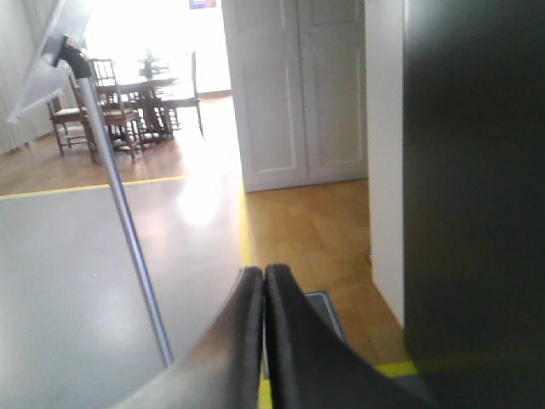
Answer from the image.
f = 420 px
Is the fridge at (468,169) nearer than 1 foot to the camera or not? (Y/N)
N
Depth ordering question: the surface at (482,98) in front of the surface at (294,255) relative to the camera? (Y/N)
Y
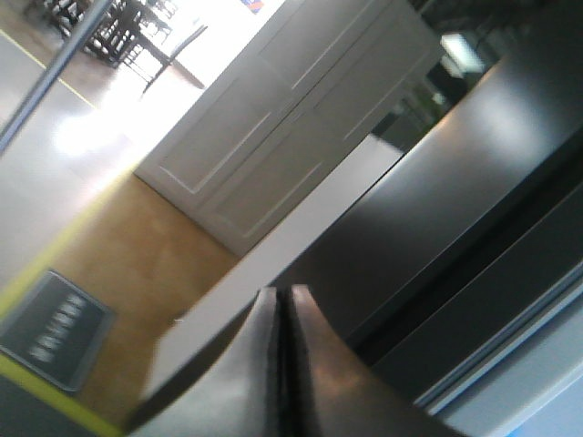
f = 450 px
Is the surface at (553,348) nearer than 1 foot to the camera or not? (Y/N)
N
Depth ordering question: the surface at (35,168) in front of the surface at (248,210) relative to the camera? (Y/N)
Y
